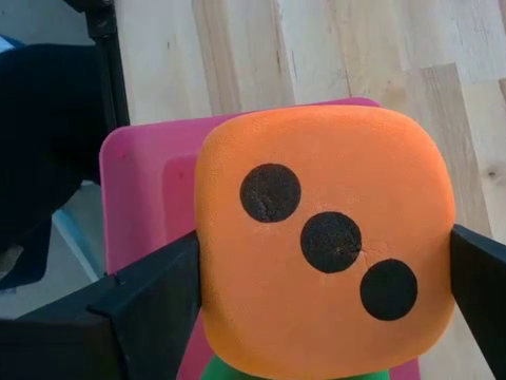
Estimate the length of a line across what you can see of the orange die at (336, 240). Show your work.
Actual span ~ 7.0 cm
Edges: (201, 250), (449, 233)
Apparent span = sqrt((449 - 201)**2 + (250 - 233)**2) = 249 px
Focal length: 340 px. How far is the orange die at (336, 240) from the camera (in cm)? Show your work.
Depth = focal length * actual span / apparent span = 340 * 7.0 / 249 = 9.6 cm
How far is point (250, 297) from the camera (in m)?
0.093
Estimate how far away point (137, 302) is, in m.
0.066
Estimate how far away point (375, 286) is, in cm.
9.5
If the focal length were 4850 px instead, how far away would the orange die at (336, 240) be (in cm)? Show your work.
Depth = focal length * actual span / apparent span = 4850 * 7.0 / 249 = 136.3 cm
